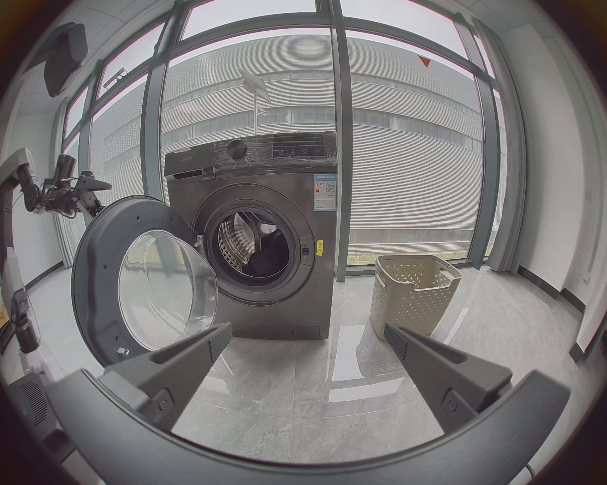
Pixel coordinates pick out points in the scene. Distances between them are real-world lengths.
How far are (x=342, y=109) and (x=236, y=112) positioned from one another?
28.14 inches

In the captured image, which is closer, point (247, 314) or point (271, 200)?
point (271, 200)

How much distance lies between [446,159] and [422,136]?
291 mm

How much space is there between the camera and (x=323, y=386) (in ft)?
1.629

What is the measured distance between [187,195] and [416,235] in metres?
1.510

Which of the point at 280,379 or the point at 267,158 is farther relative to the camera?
the point at 280,379

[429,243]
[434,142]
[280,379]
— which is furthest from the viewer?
[429,243]

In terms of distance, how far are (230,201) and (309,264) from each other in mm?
332

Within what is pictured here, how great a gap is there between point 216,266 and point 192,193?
0.276 metres

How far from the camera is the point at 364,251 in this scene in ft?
3.988

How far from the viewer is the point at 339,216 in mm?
1033

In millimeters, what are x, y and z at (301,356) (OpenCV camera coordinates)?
(-12, 499, 633)

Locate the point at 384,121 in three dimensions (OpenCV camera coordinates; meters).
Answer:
(0.529, -0.799, 0.869)

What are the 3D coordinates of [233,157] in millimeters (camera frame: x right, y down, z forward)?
(-211, -252, 432)

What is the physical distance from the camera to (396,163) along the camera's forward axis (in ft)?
3.175

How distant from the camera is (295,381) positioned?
0.519 metres

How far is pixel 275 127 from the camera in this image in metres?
0.959

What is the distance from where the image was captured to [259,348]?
667mm

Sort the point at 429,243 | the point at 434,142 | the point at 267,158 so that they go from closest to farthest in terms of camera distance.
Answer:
the point at 267,158 → the point at 434,142 → the point at 429,243

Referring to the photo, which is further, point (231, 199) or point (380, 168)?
point (380, 168)

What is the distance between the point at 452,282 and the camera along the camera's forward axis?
1.756 ft

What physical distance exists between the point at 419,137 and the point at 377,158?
390 mm

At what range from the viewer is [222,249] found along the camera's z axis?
594 mm
